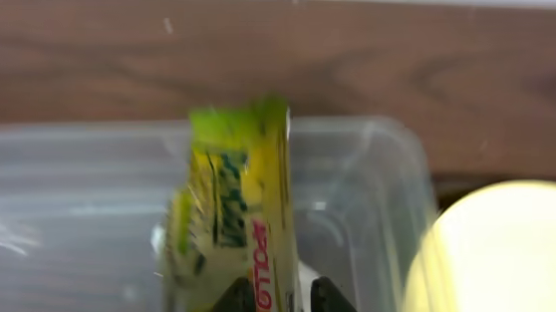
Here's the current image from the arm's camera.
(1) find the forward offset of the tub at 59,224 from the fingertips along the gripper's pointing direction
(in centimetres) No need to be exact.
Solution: around 12 cm
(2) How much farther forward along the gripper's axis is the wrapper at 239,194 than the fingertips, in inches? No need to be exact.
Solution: around 1 in
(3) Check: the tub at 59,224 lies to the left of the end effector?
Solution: yes
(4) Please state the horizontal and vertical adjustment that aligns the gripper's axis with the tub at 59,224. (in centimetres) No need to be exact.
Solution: left by 16 cm / down by 6 cm
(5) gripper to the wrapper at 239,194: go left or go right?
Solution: left
